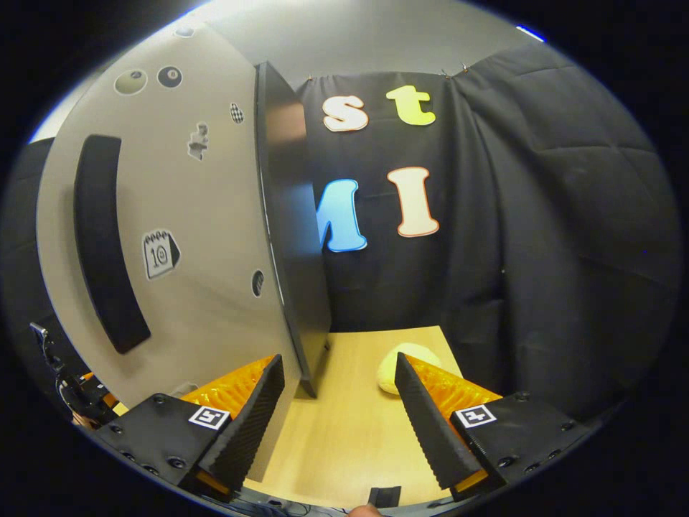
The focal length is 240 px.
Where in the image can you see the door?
(201, 237)

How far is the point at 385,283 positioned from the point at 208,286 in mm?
672

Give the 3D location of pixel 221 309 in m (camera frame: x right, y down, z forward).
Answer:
(-0.130, 0.060, 0.212)

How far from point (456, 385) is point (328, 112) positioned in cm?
98.1

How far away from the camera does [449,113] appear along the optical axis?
26.41 inches

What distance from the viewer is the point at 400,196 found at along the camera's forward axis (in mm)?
755

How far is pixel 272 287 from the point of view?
34.3 centimetres

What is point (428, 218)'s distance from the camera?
749 millimetres

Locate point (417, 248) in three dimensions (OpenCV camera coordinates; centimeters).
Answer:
(25.5, -4.2, 77.0)

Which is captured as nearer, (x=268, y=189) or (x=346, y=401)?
(x=268, y=189)

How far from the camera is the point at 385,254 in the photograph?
787mm

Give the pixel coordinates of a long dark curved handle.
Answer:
[100, 244]

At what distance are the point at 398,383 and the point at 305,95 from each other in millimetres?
1102

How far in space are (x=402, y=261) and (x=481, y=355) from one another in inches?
22.44

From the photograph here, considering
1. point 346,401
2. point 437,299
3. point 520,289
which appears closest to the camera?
point 346,401

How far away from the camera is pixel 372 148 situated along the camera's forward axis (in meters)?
0.746

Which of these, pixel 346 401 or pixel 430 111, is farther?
pixel 430 111

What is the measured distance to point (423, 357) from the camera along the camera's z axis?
452 millimetres

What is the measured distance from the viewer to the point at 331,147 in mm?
756
